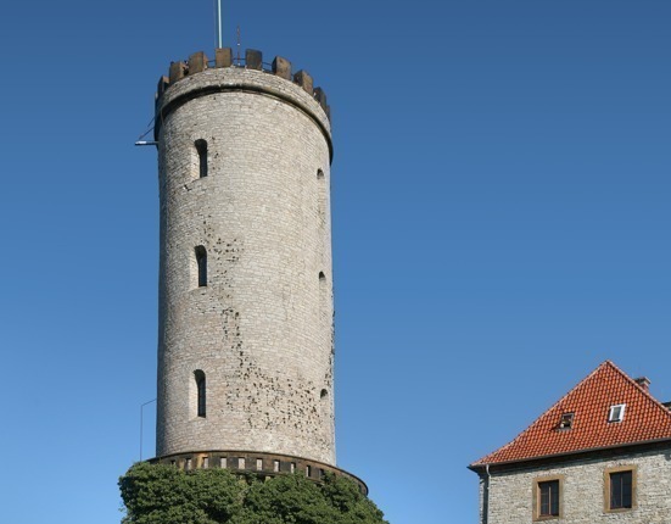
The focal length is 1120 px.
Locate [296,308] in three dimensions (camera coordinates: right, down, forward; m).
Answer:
(-1.38, 1.72, 40.77)

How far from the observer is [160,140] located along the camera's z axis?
44.2m

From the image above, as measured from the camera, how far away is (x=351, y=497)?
3814 centimetres

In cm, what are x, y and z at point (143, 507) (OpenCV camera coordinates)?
(-614, 790, 3635)

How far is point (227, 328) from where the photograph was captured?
39468 mm

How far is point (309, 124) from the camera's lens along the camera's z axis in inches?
1739

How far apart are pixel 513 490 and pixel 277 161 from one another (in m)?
15.2

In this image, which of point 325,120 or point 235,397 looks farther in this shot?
point 325,120

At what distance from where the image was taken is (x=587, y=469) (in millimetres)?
39833

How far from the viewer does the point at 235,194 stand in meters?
40.9

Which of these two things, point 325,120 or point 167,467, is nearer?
point 167,467

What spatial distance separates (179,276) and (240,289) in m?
2.57

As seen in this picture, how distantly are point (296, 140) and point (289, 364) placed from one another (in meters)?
8.73

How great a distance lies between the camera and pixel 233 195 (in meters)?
40.9

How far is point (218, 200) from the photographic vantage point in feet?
134

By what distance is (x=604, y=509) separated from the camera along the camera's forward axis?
3897 cm

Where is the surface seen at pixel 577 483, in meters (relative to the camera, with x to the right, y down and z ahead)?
(8.88, 8.12, 39.96)

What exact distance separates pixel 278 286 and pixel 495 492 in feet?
37.8

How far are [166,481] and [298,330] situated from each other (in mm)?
7569

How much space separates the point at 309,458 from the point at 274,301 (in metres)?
5.68
